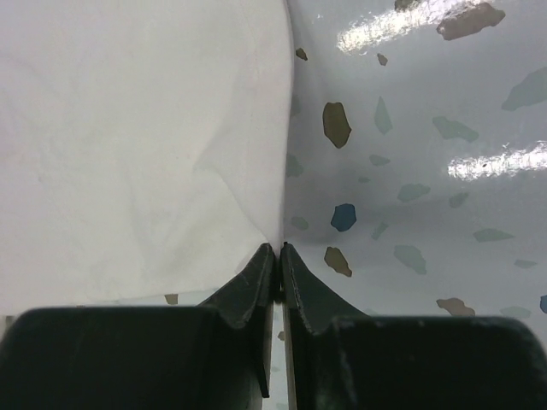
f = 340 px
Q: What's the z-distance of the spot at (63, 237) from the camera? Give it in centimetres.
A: 25.8 centimetres
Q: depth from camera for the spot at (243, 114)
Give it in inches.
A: 6.6 inches
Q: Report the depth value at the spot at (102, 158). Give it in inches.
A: 8.3 inches
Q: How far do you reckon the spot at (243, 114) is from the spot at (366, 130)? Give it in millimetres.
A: 61 millimetres
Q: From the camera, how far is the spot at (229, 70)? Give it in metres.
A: 0.161 metres
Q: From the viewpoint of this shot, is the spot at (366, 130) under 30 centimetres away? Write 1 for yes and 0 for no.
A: 1
